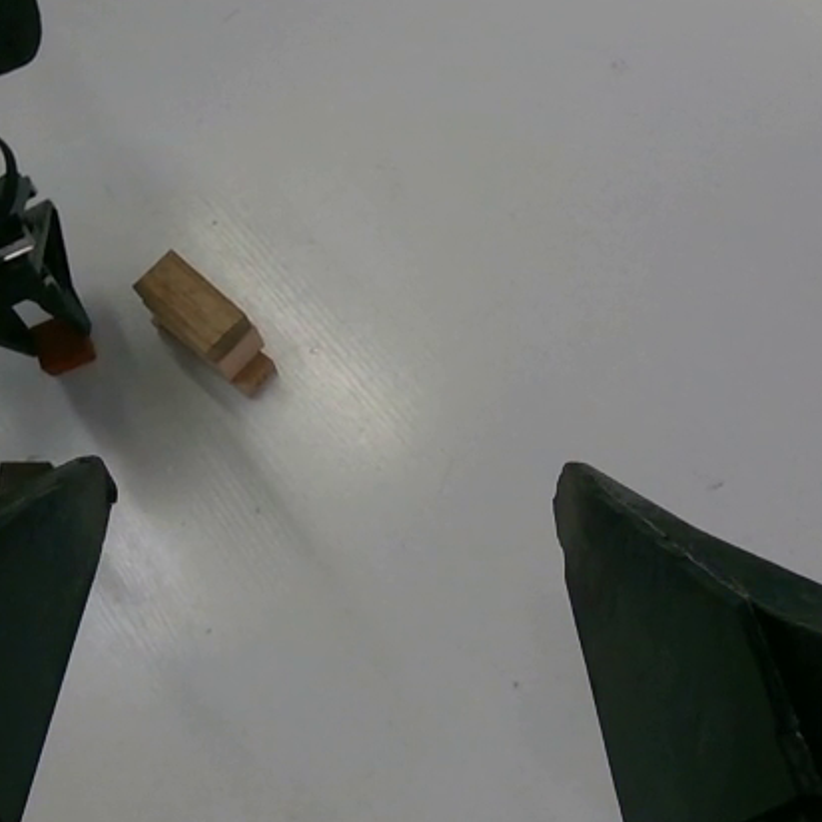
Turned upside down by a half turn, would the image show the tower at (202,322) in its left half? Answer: no
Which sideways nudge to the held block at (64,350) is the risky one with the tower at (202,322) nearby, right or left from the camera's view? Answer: right
